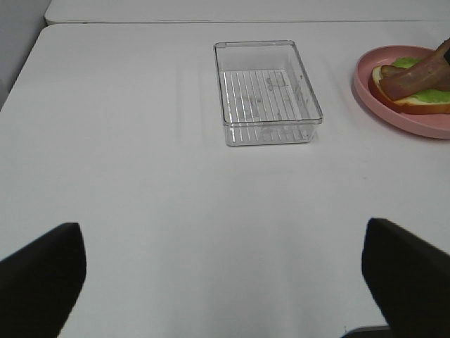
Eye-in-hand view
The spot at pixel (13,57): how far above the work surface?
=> 1.6 cm
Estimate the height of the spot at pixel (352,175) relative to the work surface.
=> 0.0 cm
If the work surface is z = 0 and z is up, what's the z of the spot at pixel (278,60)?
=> 1.6 cm
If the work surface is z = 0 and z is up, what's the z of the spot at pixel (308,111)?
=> 2.1 cm
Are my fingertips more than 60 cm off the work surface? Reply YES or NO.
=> NO
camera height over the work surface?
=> 35.8 cm
